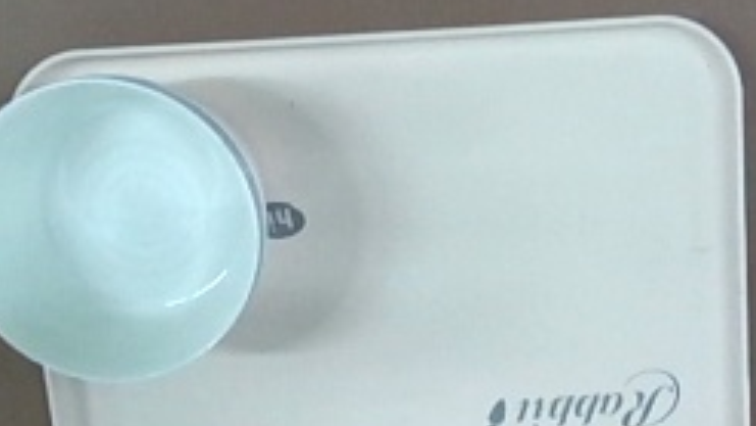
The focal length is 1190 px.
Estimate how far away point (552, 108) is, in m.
0.504
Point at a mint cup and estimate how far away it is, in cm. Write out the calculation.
Pixel: (105, 213)
Opposite edges: (107, 78), (107, 378)
Size in the image = 378 - 78 = 300 px
Real size: about 11.9 cm
Distance from the camera = focal length * real size / size in the image = 1190 * 11.9 / 300 = 47.2 cm
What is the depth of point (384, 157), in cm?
50.8
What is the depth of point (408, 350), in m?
0.525
